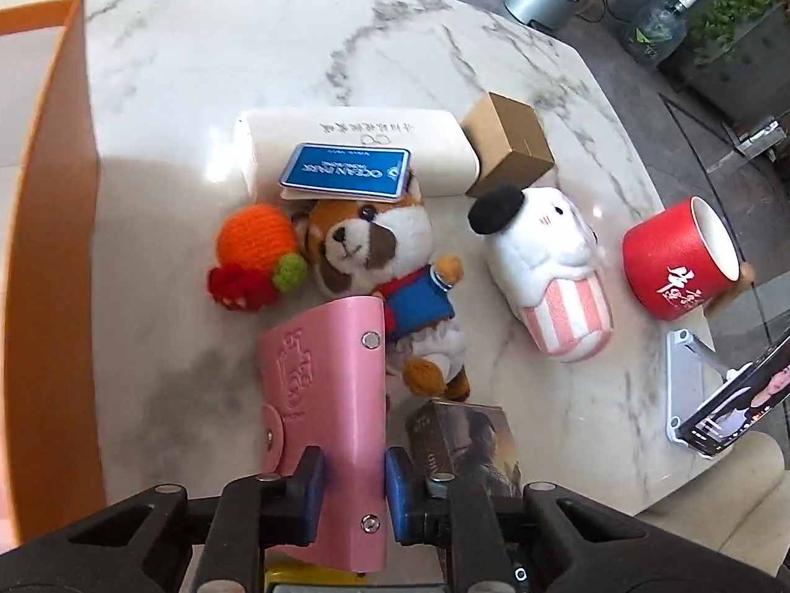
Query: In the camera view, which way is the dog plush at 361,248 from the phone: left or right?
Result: left
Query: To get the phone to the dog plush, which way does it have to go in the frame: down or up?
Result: up
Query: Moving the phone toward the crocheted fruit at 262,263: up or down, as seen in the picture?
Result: up
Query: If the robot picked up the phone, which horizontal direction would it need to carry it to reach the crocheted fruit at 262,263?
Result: left
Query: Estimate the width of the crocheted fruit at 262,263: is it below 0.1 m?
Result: yes
